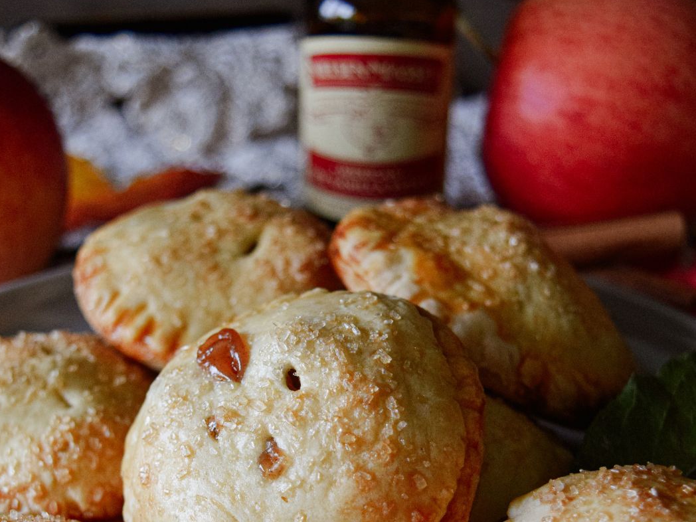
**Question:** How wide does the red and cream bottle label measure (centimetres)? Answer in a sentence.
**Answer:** For the red and cream bottle label, the width is 4.2 centimeters.

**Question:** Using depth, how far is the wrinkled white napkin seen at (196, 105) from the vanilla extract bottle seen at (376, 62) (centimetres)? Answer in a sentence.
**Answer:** distance from the wrinkled white napkin seen at (196, 105) to the vanilla extract bottle seen at (376, 62) is roughly 14.8 centimeters

